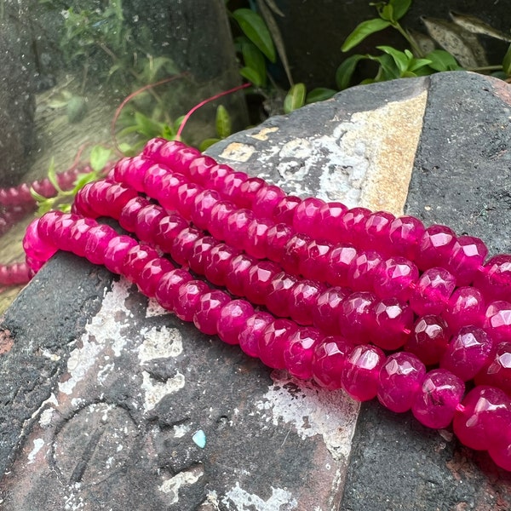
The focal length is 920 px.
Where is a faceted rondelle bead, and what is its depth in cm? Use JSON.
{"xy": [400, 381], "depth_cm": 12.4}
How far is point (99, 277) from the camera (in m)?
0.160
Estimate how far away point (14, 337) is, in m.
0.156
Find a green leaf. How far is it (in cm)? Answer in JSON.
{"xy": [255, 31], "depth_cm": 24.7}
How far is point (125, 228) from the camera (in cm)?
16.3
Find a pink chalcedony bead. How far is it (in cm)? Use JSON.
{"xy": [482, 417], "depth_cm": 11.9}
